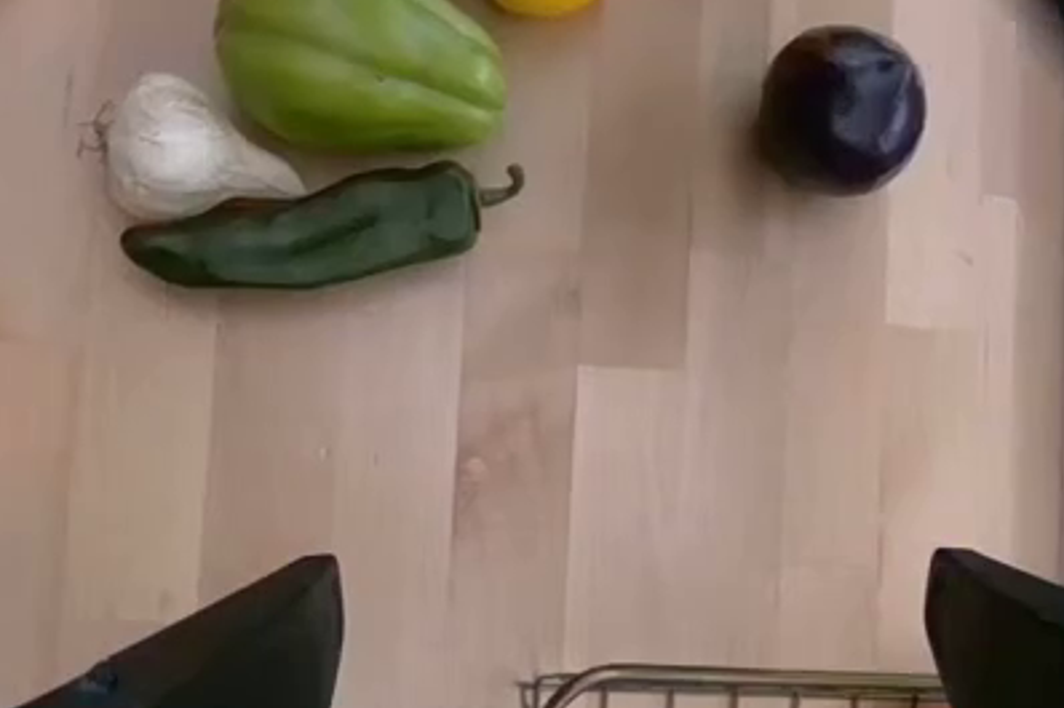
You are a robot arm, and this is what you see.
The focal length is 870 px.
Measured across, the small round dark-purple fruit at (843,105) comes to 0.065 m.
